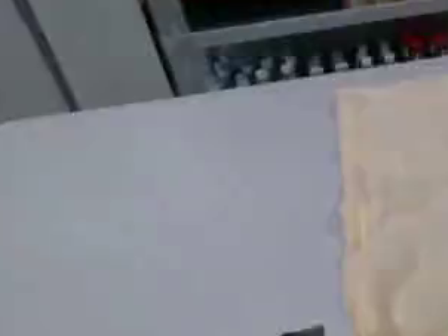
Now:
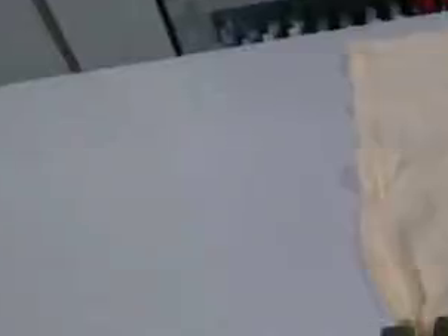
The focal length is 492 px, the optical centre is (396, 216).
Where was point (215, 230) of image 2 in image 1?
[205, 276]
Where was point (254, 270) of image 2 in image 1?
[241, 317]
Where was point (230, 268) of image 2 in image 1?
[218, 315]
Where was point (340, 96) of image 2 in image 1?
[329, 142]
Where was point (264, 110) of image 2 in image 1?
[255, 154]
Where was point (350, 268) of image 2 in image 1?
[334, 317]
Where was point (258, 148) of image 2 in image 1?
[248, 193]
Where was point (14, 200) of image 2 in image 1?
[7, 242]
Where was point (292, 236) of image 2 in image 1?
[279, 283]
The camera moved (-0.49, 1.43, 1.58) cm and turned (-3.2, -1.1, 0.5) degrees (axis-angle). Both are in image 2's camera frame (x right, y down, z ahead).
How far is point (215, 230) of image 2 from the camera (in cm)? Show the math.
Match in image 1: (205, 276)
Lens distortion: small
Corrected for the turn = (205, 276) rotated by (3.2, 1.1, -0.5) degrees = (217, 250)
Disparity in y = 250 - 230 = 20 px
Pixels from centre = 250 - 216 = 34 px
Depth = (focal length * move down - pixels from centre * move ahead) / disparity = (492 * 1.43 - 34 * 1.58) / 20 = (703.56 - 53.72) / 20 = 649.84 / 20 = 32.5 cm
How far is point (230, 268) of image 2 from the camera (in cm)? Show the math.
Match in image 1: (218, 315)
Lens distortion: small
Corrected for the turn = (218, 315) rotated by (3.2, 1.1, -0.5) degrees = (231, 288)
Disparity in y = 288 - 268 = 20 px
Pixels from centre = 288 - 216 = 72 px
Depth = (focal length * move down - pixels from centre * move ahead) / disparity = (492 * 1.43 - 72 * 1.58) / 20 = (703.56 - 113.76) / 20 = 589.8 / 20 = 29.5 cm
